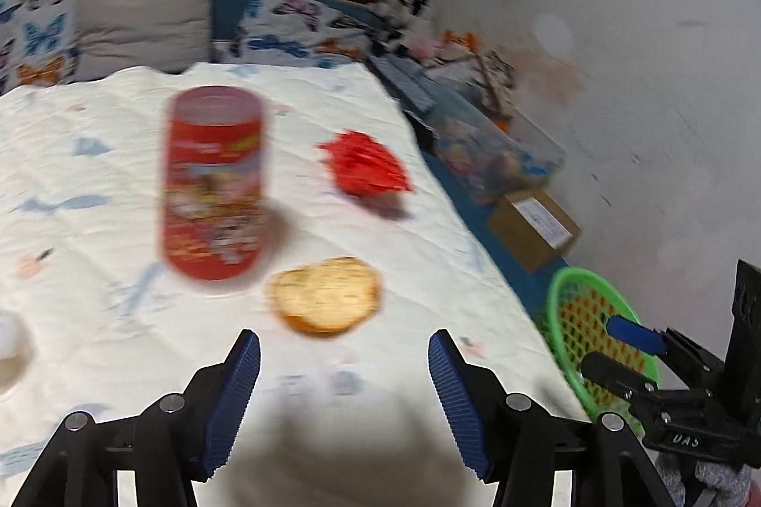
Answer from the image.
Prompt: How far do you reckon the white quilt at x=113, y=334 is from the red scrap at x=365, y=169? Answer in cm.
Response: about 24.1 centimetres

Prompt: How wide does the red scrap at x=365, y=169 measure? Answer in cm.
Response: about 5.8 centimetres

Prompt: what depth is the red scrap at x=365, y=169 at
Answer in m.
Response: about 0.304 metres

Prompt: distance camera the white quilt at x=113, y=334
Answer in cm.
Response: about 17.6 centimetres

